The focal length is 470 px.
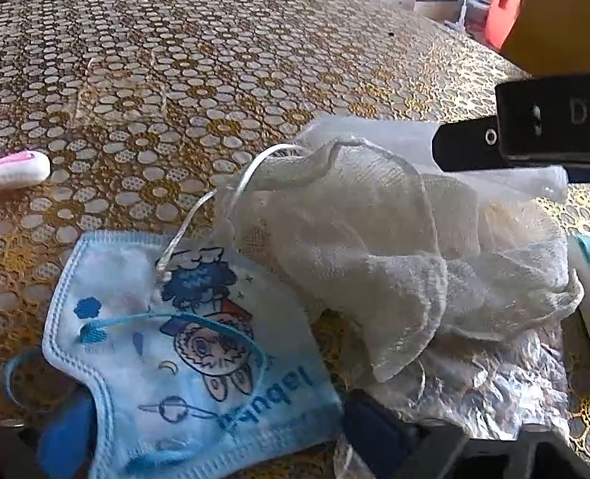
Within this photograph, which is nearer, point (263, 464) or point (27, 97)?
point (263, 464)

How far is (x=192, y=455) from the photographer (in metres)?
0.136

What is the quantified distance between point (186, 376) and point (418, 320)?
0.083 metres

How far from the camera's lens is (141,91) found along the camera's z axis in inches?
11.67

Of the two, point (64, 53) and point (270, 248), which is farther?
point (64, 53)

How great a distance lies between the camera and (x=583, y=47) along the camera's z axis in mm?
573

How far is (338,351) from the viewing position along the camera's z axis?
17.9 centimetres

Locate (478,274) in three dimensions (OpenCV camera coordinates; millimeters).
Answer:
(75, 13, 181)

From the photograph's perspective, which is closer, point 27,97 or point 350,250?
point 350,250

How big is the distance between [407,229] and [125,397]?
0.395 feet

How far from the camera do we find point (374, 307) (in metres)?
0.167

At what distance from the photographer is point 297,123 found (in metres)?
0.290

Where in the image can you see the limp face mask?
[186, 368]

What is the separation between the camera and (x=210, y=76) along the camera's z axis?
32.0cm

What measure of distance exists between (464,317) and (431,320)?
2.2 centimetres

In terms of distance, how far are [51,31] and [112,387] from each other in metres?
0.366

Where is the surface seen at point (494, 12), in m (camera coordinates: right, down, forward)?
(0.999, -1.101, 1.961)

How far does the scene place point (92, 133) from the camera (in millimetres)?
258
